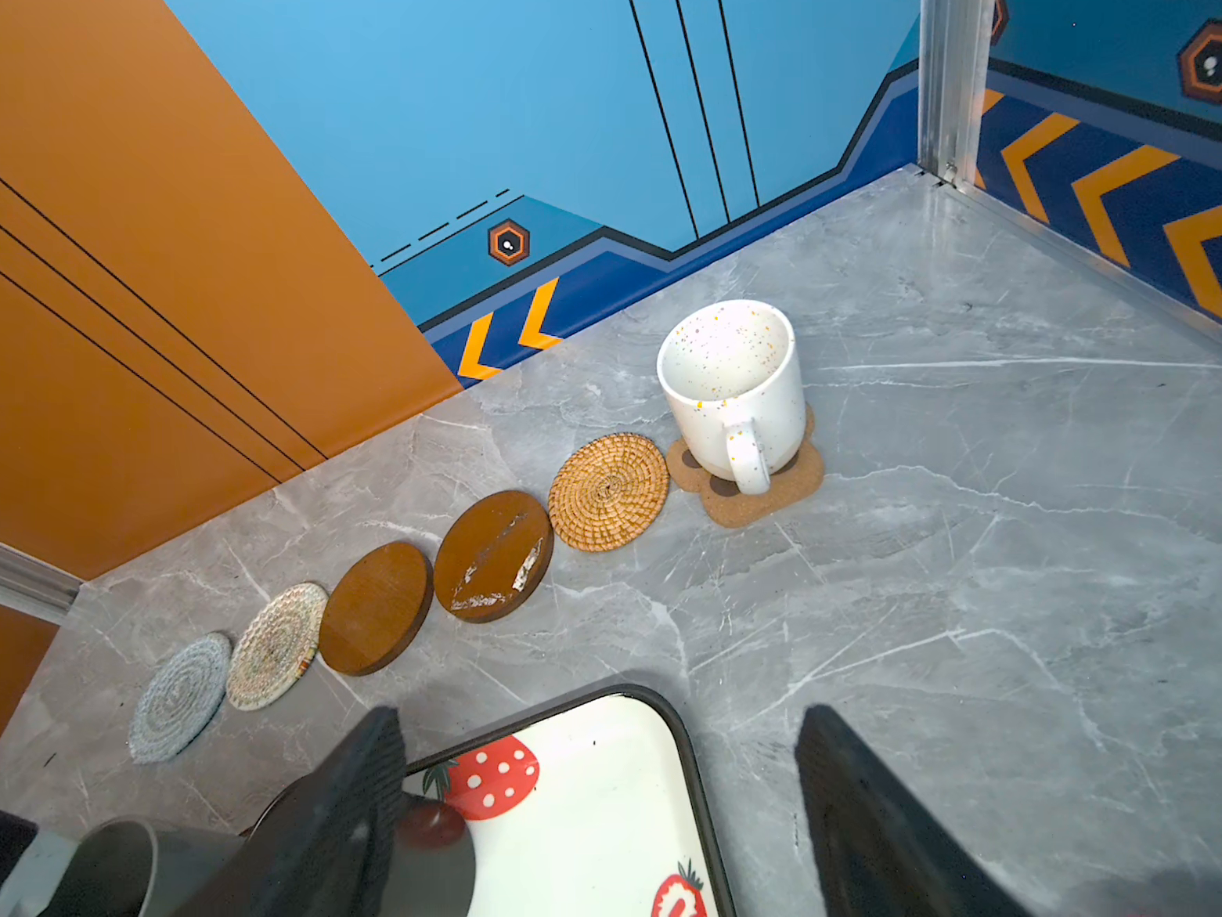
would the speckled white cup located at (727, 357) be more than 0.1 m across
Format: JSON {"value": false}
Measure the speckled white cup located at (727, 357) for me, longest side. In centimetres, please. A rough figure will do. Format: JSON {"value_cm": 12}
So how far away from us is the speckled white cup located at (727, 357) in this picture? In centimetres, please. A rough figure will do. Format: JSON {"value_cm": 40}
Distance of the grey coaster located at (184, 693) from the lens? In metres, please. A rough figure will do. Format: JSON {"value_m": 0.49}
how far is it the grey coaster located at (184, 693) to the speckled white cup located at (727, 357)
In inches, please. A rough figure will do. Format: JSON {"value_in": 22}
